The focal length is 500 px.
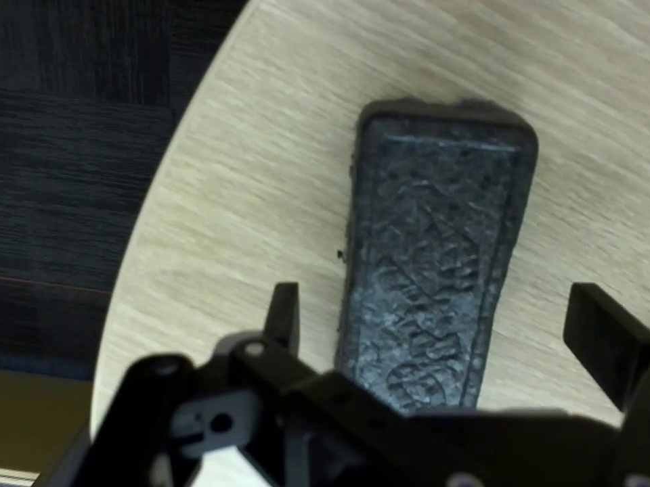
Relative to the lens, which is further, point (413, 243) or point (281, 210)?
point (281, 210)

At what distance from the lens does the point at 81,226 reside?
3.182 ft

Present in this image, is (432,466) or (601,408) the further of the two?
(601,408)

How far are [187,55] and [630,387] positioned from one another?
83.5 cm

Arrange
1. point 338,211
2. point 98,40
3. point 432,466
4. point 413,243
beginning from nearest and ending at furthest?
point 432,466, point 413,243, point 338,211, point 98,40

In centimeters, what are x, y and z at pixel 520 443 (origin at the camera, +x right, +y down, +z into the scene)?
(3.5, 3.6, 8.7)

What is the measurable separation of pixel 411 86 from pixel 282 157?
47 millimetres

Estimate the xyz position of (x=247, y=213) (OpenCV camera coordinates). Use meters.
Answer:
(-0.027, -0.011, 0.176)

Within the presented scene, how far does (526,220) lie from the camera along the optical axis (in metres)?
0.169

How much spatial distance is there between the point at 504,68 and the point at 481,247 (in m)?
0.055

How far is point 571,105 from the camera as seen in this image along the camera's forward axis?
0.501ft

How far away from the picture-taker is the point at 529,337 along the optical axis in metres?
0.187

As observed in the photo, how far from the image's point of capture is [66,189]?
0.942 metres

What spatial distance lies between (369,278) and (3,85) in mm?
959

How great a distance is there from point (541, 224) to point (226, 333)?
0.124 metres

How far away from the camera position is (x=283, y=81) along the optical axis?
157 millimetres

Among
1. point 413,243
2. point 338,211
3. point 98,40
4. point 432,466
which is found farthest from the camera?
point 98,40

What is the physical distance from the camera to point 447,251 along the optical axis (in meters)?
0.145

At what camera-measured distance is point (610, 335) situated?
132 millimetres

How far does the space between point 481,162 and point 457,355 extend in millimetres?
63

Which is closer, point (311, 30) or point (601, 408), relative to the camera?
point (311, 30)

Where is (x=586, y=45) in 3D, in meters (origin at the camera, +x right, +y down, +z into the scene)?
(0.077, -0.059, 0.145)

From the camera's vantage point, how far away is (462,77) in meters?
0.152
